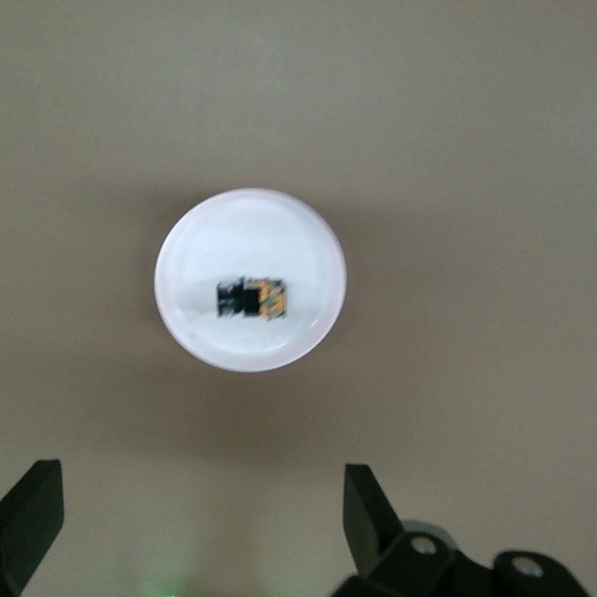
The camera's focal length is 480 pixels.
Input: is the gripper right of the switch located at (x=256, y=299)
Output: no
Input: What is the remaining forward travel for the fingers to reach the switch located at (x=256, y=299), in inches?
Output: about 12.0 in
